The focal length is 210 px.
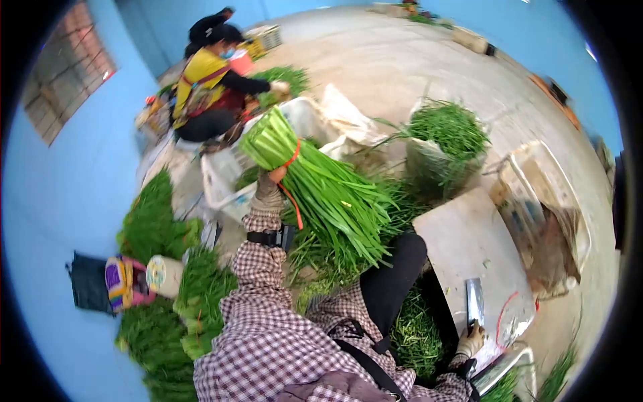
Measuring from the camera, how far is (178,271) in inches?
37.52

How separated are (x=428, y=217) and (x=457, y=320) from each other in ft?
1.305

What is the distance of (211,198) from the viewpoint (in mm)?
796

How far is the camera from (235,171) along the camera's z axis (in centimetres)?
121.6

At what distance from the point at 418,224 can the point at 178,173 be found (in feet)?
5.849

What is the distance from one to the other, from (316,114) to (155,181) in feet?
4.775

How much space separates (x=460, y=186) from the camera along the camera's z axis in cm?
95.8

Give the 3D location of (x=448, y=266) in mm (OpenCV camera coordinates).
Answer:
(461, 220, 582)

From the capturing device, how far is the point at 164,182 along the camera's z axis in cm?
142.1

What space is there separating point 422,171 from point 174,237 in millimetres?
1541

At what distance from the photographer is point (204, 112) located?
959mm

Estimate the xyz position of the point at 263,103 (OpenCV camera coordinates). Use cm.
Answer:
(-34.9, -66.3, 122.3)

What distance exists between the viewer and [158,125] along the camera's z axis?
180.5 cm

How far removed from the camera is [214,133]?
0.970 m

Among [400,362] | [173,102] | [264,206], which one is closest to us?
[264,206]

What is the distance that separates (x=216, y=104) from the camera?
102.7 cm

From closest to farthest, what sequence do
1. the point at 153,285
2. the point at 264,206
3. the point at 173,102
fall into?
the point at 264,206, the point at 153,285, the point at 173,102

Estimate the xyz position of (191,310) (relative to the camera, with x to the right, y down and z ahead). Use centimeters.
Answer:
(-67.1, 58.2, 84.8)

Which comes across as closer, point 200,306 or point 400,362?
point 400,362

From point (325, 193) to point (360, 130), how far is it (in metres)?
0.898

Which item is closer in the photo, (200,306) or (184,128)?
(200,306)

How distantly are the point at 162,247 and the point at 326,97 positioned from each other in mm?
1384

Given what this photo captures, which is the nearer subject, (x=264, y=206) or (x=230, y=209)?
(x=264, y=206)
